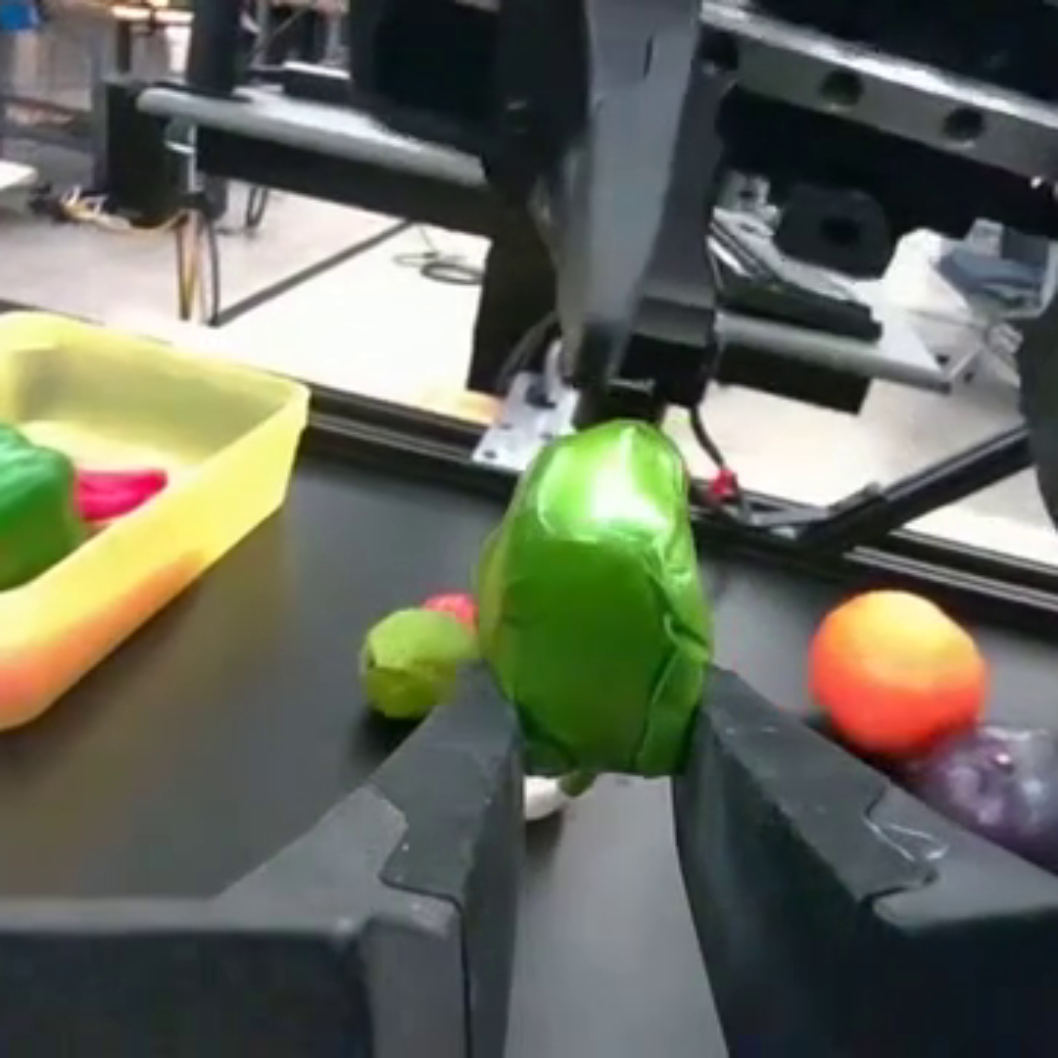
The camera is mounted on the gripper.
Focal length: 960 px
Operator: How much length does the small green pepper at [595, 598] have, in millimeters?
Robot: 33mm
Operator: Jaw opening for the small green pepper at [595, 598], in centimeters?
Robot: 2.2cm
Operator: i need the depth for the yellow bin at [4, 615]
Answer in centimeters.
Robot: 32.2cm
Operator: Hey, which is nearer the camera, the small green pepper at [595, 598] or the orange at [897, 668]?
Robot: the small green pepper
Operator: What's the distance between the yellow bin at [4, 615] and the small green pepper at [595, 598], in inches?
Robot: 11.7in
